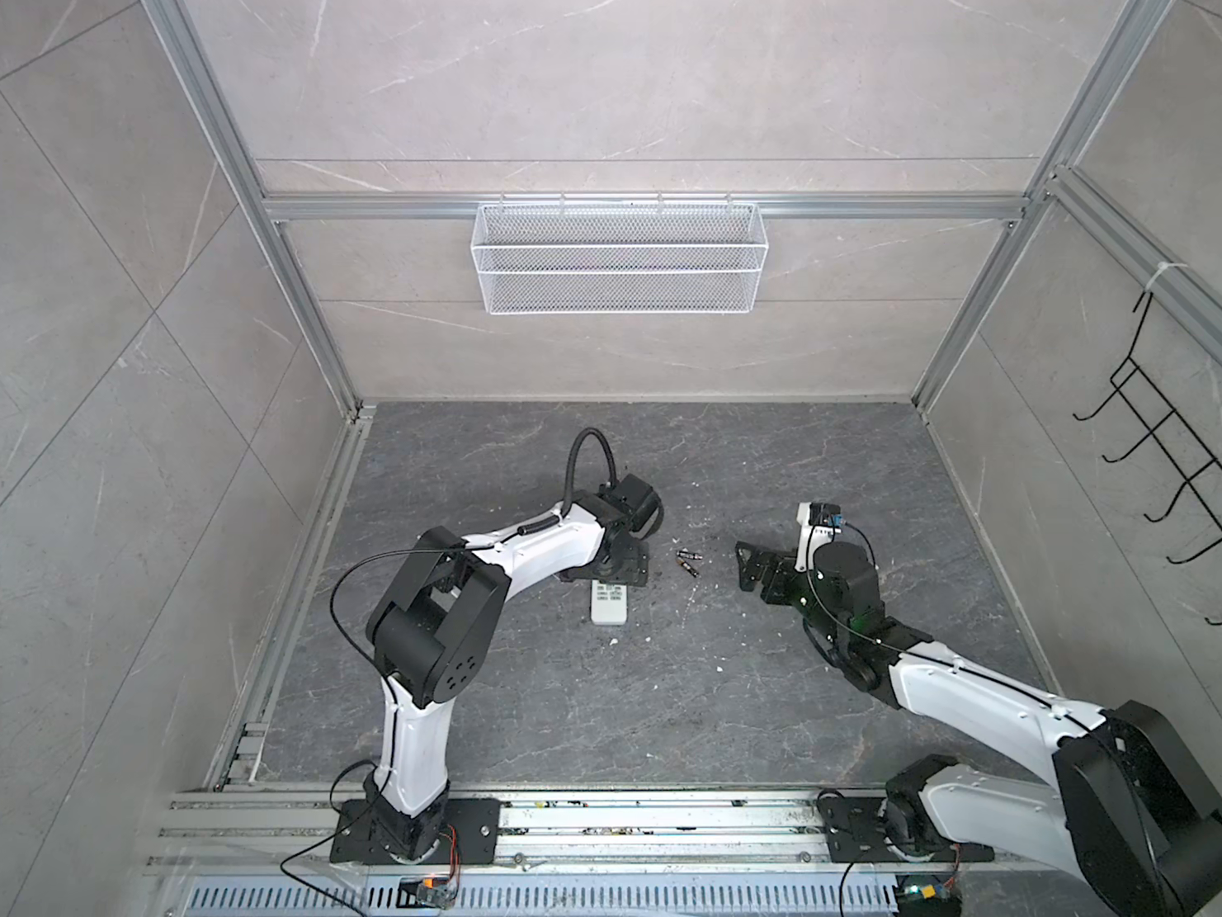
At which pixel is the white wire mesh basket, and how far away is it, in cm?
(568, 269), 89.6 cm
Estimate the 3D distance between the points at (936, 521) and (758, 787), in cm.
56.0
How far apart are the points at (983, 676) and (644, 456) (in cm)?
68.6
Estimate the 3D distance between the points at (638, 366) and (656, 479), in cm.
24.5
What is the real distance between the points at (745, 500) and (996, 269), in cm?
56.9
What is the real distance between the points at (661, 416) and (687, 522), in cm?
25.5
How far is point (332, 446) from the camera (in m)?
1.223
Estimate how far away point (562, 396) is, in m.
1.265
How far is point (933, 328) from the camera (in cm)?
113.5
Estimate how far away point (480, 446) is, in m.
1.161
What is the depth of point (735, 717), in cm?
84.5
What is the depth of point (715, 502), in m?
1.075
